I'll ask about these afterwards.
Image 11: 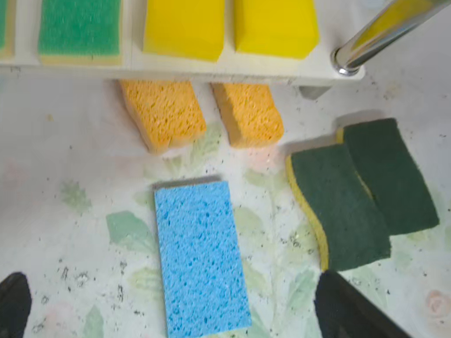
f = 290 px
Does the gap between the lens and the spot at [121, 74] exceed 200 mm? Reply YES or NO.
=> YES
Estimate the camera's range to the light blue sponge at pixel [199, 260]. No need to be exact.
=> about 286 mm
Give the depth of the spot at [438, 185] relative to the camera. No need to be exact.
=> about 393 mm
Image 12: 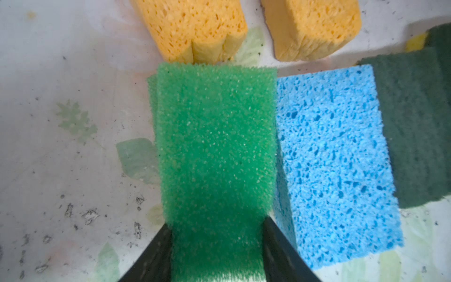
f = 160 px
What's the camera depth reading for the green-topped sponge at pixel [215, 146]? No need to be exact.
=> about 86 mm
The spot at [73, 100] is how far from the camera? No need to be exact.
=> about 123 mm
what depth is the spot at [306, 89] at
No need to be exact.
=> about 106 mm
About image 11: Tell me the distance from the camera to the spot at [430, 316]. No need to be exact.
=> about 355 mm
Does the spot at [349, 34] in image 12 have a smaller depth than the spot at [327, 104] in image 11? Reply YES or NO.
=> YES
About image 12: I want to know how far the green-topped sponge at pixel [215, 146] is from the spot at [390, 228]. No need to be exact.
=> about 133 mm
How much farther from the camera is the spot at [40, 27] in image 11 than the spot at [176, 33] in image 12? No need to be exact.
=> 112 mm
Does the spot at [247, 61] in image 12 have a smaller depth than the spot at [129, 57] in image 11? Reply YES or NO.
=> YES
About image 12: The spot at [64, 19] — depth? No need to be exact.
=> about 124 mm
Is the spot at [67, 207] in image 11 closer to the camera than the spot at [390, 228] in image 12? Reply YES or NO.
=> NO
